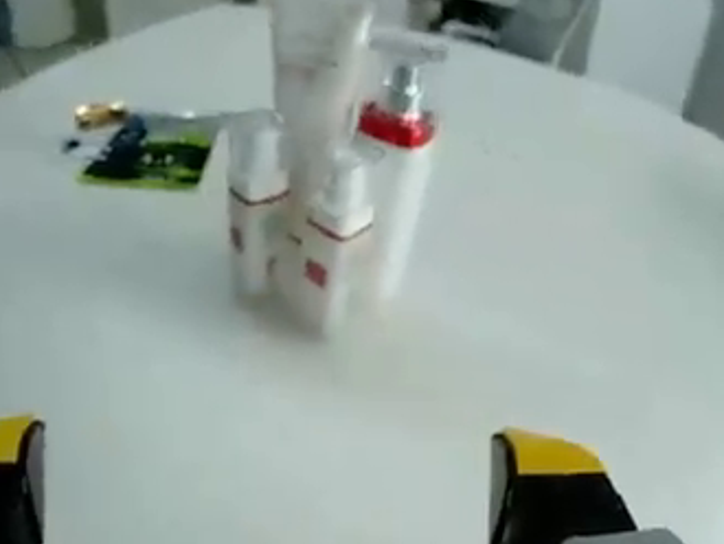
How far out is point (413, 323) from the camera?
0.304 m

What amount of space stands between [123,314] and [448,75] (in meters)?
0.658

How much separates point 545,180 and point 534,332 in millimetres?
238

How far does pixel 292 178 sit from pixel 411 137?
0.068 m

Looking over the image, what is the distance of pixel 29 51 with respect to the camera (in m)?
2.577

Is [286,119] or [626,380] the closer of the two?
[286,119]

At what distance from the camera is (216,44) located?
712 millimetres

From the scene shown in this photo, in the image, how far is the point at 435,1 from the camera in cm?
220.9

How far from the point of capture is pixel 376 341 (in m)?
0.289

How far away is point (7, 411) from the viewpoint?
194 millimetres

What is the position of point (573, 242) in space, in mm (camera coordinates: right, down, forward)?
(201, -22, 406)

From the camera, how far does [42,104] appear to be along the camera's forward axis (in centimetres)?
47.7

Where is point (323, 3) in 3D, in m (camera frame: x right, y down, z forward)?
(-0.014, -0.135, 0.206)

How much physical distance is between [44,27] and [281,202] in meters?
3.659

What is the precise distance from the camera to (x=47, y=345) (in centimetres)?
23.3

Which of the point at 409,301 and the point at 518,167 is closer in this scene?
the point at 409,301

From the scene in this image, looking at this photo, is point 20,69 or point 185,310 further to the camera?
point 20,69
